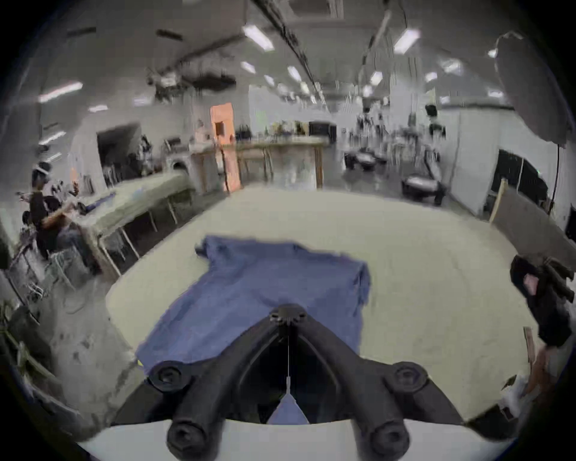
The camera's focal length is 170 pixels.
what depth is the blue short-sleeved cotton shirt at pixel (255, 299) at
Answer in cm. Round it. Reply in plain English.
The camera is separated from the blue short-sleeved cotton shirt at pixel (255, 299) by 38 cm.
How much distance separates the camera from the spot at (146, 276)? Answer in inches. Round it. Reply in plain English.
From the viewpoint of this photo, the spot at (146, 276) is 17 in away.
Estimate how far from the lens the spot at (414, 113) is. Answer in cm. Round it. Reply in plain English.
The spot at (414, 113) sits 337 cm from the camera.
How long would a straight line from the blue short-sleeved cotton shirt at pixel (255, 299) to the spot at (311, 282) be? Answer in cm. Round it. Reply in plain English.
The 3D distance between the blue short-sleeved cotton shirt at pixel (255, 299) and the spot at (311, 282) comes to 14 cm.
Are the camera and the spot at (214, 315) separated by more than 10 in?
yes
